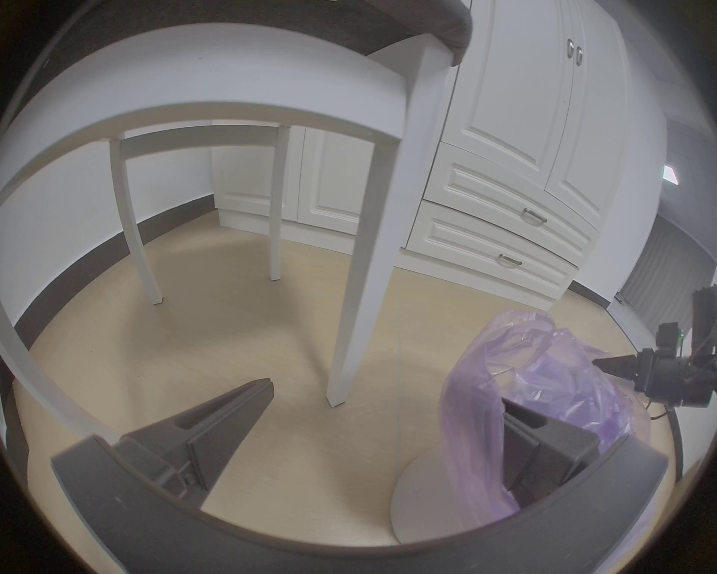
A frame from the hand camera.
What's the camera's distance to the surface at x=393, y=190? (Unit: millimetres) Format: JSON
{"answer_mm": 105}
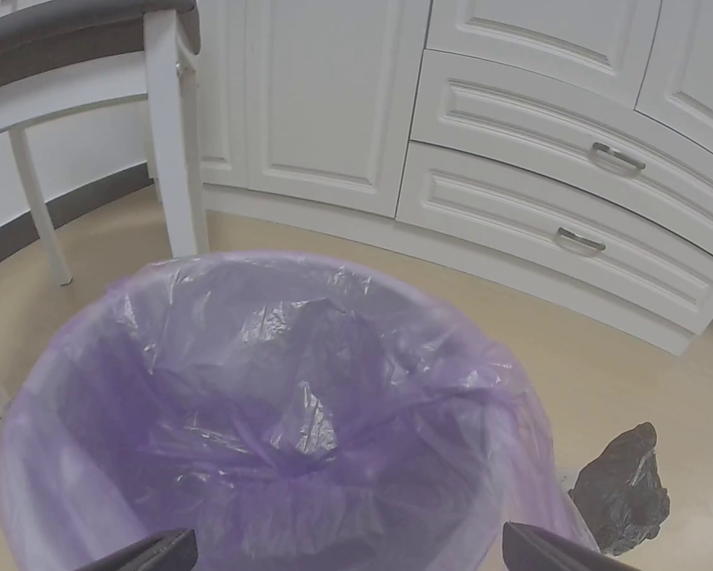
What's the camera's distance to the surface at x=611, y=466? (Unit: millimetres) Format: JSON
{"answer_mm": 223}
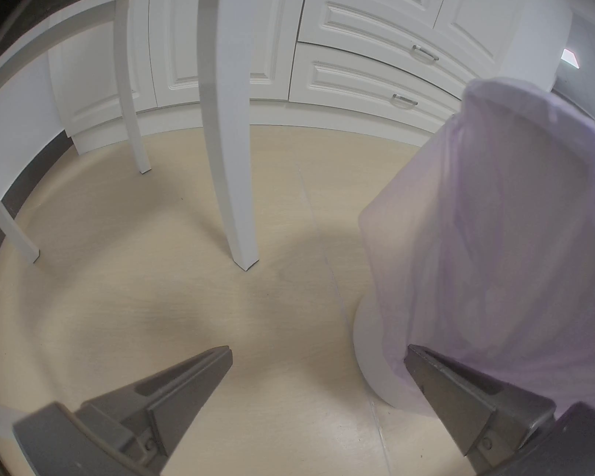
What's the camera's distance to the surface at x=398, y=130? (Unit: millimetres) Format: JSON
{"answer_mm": 643}
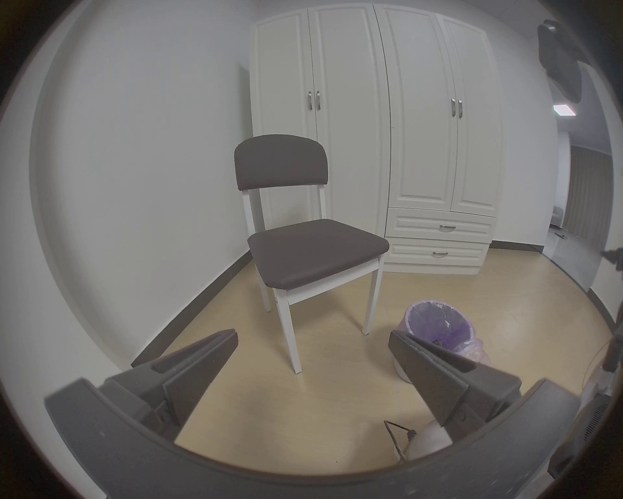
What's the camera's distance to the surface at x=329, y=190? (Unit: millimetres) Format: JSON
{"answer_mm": 944}
